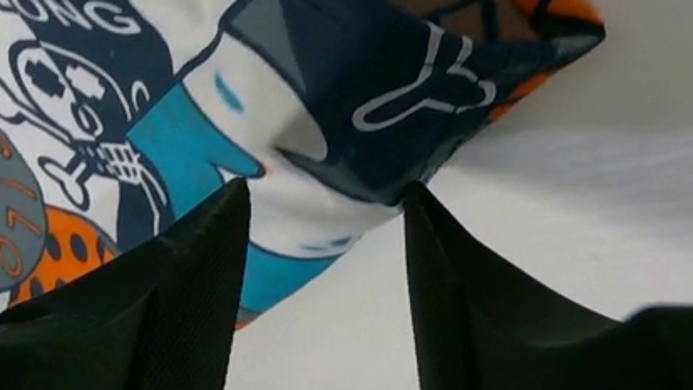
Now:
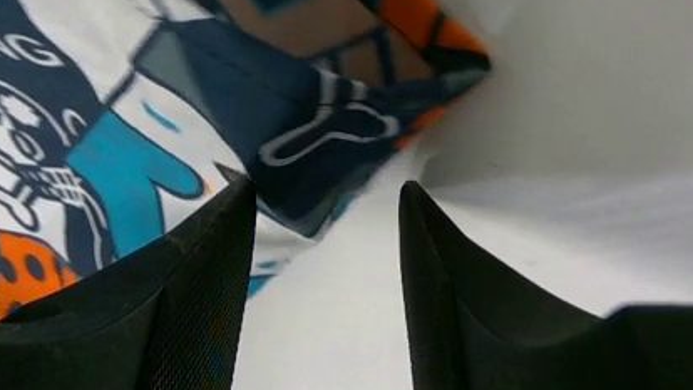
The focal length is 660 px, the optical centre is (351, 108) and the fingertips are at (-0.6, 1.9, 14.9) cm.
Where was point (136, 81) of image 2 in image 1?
[219, 47]
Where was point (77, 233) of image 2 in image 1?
[131, 211]
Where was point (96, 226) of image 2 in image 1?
[155, 203]
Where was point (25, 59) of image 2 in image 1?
[100, 28]
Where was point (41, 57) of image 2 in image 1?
[118, 25]
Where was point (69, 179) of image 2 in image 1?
[128, 156]
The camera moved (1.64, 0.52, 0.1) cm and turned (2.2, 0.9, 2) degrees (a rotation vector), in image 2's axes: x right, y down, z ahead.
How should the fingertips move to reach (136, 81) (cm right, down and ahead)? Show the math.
Match in image 1: (219, 47)
Lens distortion: small
Without the rotation = (219, 47) rotated by (-2.2, -0.9, -2) degrees = (207, 77)
Shift in x = 207 - 136 = 71 px
Pixels from centre = 207 - 351 = -144 px
Depth = (focal length * move right - pixels from centre * move ahead) / shift = (660 * 1.64 - (-144) * 0.1) / 71 = (1082.4 - (-14.4)) / 71 = 1096.8 / 71 = 15.4 cm
Right of the camera = (x - centre x) * depth / focal length = (136 - 351) * 15.4 / 660 = -5.0 cm
Down from the camera = (y - centre y) * depth / focal length = (81 - 108) * 15.4 / 660 = -0.6 cm
From the fingertips = (right, down, depth) - fingertips = (-5.0, -0.6, 15.4) - (-0.6, 1.9, 14.9) = (-4.4, -2.5, 0.5) cm
Between the fingers? no
